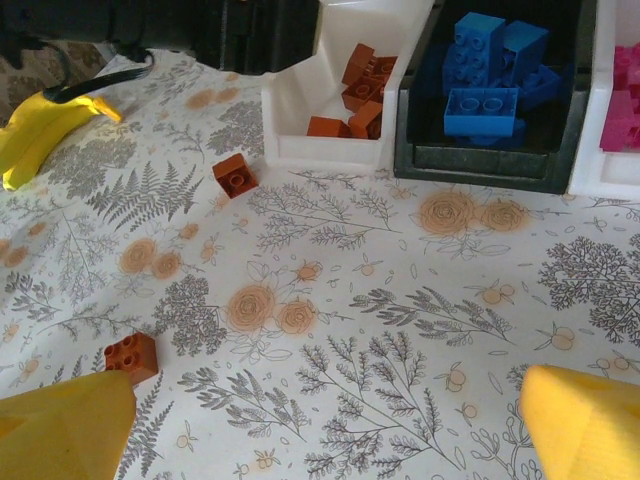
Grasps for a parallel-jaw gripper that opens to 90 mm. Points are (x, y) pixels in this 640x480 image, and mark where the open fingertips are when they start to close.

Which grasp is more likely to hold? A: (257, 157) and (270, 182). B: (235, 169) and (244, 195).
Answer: B

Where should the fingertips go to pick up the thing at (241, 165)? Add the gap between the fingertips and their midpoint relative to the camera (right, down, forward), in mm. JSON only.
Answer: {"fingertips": [[216, 190], [262, 168]], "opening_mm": 51, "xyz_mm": [-84, -60, 390]}

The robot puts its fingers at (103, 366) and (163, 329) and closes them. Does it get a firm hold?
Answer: Yes

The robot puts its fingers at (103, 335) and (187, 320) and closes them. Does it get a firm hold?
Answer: No

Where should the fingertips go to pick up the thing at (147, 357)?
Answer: [[120, 387], [157, 325]]

